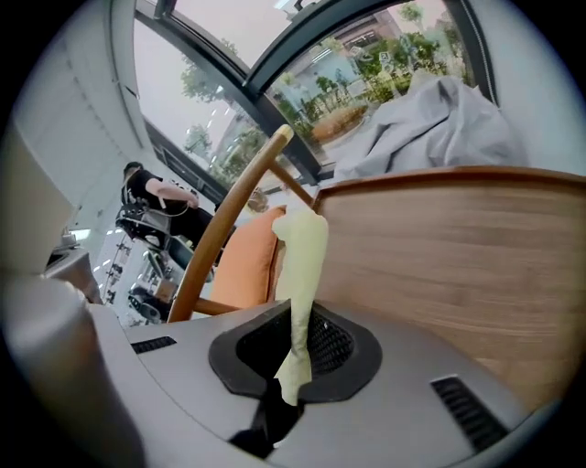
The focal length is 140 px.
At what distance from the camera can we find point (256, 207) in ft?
3.752

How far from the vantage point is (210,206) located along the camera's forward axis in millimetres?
2384

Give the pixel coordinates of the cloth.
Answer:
(300, 256)

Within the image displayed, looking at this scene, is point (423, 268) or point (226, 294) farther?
point (226, 294)

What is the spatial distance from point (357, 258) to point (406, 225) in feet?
0.234

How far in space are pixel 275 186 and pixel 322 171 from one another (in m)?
0.509

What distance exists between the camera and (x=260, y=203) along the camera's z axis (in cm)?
114.0

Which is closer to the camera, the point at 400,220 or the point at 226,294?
the point at 400,220

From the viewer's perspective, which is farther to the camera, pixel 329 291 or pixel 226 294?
pixel 226 294

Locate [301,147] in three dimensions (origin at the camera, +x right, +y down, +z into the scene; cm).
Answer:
(1.7, -50.3, 73.7)

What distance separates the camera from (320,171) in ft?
2.739

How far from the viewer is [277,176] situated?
0.217 meters

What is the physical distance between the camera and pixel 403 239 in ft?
0.439

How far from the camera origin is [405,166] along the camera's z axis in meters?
0.309

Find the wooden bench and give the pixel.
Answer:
(458,265)

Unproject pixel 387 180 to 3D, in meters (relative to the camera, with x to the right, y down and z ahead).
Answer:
(0.126, -0.075, 0.170)

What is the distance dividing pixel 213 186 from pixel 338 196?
2.141 metres

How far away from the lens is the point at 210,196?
2247 mm

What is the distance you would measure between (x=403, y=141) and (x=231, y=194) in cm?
45.7
